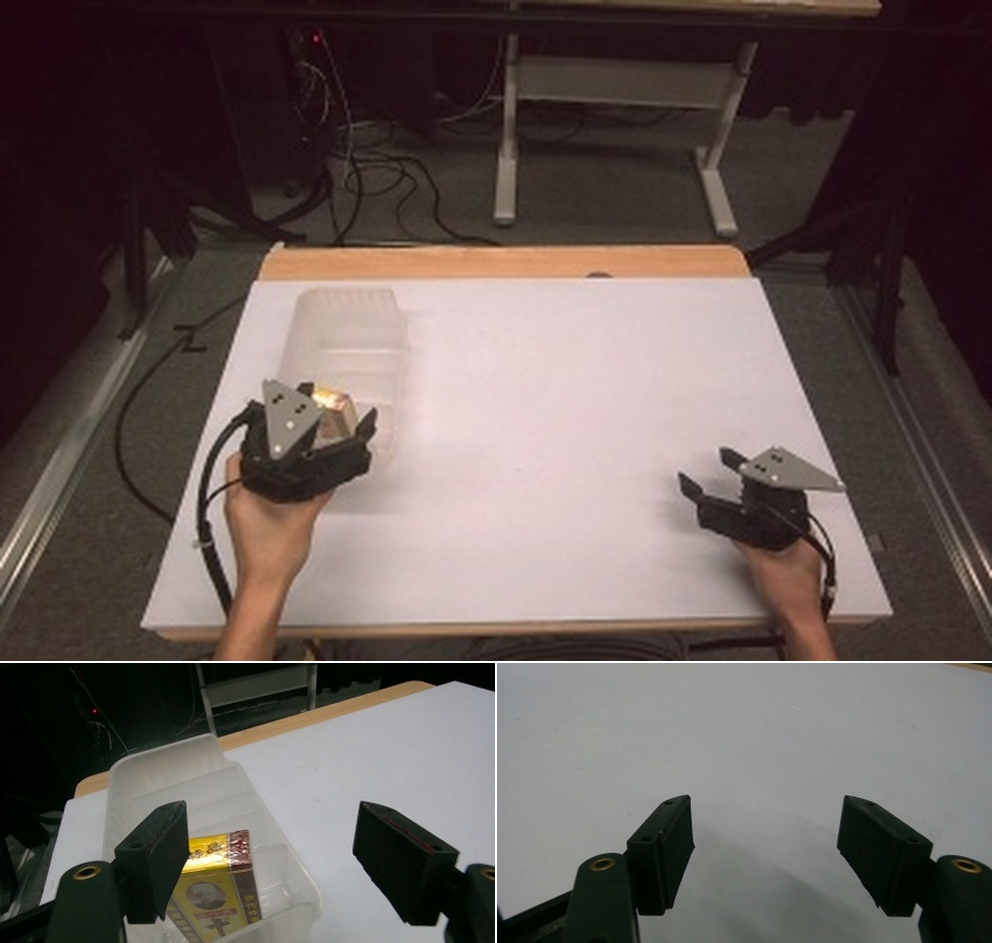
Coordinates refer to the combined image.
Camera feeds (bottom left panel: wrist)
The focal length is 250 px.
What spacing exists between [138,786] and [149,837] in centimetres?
25.2

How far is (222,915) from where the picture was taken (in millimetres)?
162

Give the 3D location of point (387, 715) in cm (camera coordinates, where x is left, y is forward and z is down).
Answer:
(-26.2, 46.9, -16.5)

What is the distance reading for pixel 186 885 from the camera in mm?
137

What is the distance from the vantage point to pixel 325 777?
1.181 ft

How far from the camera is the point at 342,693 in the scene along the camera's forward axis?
2045mm

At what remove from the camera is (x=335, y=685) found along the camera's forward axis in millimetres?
2079

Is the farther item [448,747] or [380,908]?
[448,747]

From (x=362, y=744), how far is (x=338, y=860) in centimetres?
23.2

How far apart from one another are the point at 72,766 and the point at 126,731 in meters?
0.509

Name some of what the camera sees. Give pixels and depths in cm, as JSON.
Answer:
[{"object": "yellow box", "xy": [215, 893], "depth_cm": 14.4}]

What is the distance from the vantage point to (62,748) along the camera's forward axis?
1.134 m

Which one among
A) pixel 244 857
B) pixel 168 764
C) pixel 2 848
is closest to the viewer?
pixel 244 857

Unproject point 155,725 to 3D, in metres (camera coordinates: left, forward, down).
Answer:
(0.537, 1.477, -0.455)

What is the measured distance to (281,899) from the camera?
0.782 ft

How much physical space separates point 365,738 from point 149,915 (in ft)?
1.440

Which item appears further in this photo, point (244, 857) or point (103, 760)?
point (103, 760)

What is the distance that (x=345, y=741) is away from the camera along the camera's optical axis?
0.420 m
